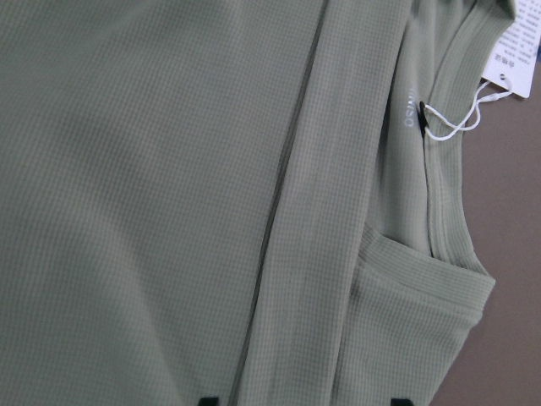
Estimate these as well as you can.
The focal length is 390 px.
The distance between the lens and the spot at pixel column 31, row 129 is 17 cm.
Along the camera's viewing axis, the spot at pixel column 363, row 386 is 19 cm out.
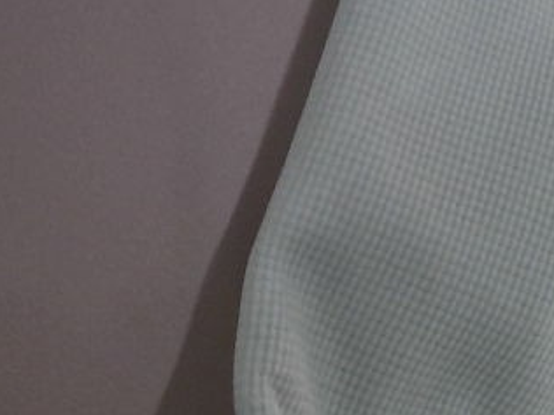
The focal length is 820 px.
The distance between the lens and the spot at pixel column 142, row 212 is 17 cm.
Along the camera's viewing axis, the spot at pixel column 437, row 51 is 19 cm out.
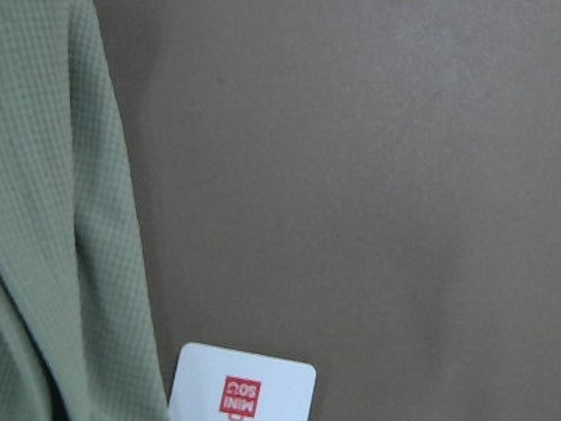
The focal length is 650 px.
The distance between the lens and the spot at pixel column 480, row 27 is 22 cm.
Along the camera's viewing axis, the spot at pixel column 41, row 105 is 19 cm out.
